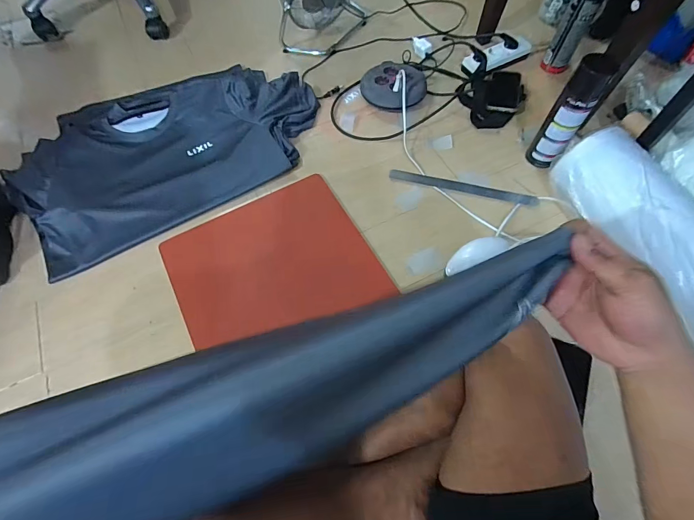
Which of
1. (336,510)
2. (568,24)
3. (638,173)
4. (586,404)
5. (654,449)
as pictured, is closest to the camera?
(654,449)

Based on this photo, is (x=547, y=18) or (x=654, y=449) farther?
(x=547, y=18)

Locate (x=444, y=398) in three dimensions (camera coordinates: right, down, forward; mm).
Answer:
(133, 188, 481)

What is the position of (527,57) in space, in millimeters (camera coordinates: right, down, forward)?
(507, -570, 995)

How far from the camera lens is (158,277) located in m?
0.71

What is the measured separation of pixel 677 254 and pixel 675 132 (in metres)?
0.32

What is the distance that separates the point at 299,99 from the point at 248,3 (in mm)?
514

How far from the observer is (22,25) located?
1130 mm

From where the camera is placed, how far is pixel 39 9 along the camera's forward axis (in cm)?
107.4

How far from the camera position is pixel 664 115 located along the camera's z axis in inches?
26.92

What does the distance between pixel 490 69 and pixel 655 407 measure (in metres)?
0.93

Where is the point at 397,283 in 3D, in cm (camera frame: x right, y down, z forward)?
(9.8, 4.6, 69.1)

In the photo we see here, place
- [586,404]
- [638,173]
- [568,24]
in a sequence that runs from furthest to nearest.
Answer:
1. [568,24]
2. [638,173]
3. [586,404]

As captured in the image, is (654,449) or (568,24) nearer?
(654,449)

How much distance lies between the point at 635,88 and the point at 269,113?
2.671 ft

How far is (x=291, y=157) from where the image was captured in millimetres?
831

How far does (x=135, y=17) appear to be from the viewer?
113.5cm

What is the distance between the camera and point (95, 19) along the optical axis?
114.5 cm

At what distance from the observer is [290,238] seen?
0.70 metres

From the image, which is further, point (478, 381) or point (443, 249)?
point (443, 249)

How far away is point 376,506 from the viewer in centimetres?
45.5

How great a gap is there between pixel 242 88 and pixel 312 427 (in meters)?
0.90

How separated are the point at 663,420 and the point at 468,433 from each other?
0.21 metres
